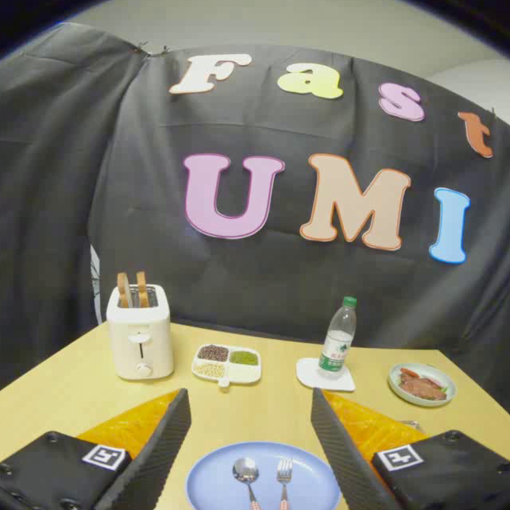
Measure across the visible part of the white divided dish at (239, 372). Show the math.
Actual span ~ 15.6 cm
Edge pixels: (192, 362), (260, 371)
Span in pixels = sqrt((260 - 192)**2 + (371 - 362)**2) = 69 px
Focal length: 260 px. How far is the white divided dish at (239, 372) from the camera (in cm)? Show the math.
Depth = focal length * actual span / span in pixels = 260 * 15.6 / 69 = 58.8 cm
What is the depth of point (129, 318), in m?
0.437
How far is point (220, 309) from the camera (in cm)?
86.1
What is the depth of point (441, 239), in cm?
73.8
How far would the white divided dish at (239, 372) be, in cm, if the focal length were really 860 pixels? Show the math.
Depth = focal length * actual span / span in pixels = 860 * 15.6 / 69 = 194.4 cm
